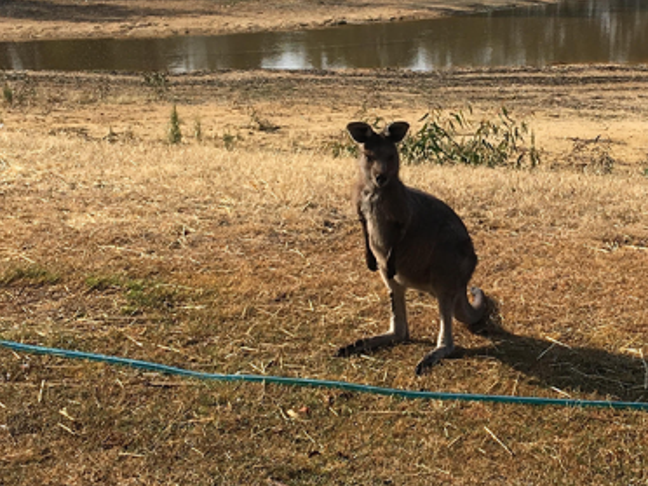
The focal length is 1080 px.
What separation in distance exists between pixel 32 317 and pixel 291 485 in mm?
2434

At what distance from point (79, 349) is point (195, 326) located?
0.64 metres

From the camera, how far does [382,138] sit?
5262 millimetres

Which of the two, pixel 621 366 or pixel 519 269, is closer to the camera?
pixel 621 366

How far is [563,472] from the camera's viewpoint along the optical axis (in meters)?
4.73

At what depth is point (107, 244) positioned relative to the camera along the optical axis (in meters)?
7.86

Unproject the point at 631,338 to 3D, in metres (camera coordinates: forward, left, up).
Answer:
(6.03, -1.76, -0.55)

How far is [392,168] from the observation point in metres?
5.26

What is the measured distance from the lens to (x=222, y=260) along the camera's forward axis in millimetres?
7520

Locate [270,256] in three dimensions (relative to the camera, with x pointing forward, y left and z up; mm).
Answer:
(7582, 347, -97)

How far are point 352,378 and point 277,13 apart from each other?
2916cm

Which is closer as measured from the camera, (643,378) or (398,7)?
(643,378)

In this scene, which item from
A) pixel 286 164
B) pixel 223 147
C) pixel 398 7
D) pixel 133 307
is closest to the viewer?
pixel 133 307

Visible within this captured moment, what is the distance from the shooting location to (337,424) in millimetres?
5254

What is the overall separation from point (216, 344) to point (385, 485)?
1.72 meters

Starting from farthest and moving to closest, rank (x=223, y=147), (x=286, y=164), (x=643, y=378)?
(x=223, y=147), (x=286, y=164), (x=643, y=378)

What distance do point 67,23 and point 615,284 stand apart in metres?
28.4

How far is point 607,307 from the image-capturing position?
6489 mm

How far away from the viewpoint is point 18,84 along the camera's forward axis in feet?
70.4

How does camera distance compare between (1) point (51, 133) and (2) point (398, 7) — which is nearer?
(1) point (51, 133)

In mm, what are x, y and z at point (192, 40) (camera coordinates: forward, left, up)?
(30484, 3462, 5484)

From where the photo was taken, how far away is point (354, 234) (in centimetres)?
797

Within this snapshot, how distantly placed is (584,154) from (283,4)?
73.8 feet
